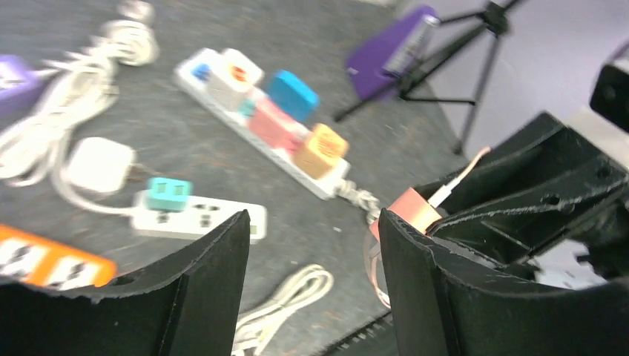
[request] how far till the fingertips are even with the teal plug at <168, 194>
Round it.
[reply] The teal plug at <168, 194> is 13 cm ahead.
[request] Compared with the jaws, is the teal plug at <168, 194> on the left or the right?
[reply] The answer is left.
